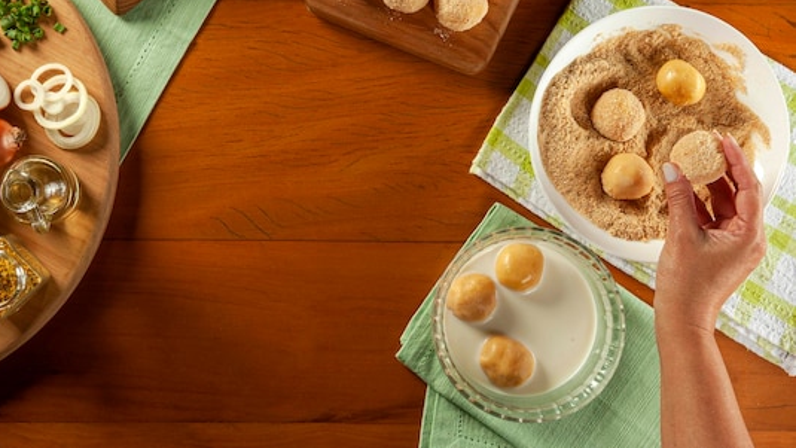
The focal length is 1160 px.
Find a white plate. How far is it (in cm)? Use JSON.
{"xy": [716, 39], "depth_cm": 100.8}
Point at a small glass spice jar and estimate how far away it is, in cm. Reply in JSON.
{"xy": [2, 277], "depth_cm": 98.1}
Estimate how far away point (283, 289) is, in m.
1.054
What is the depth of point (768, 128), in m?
1.003
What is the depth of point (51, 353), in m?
1.059
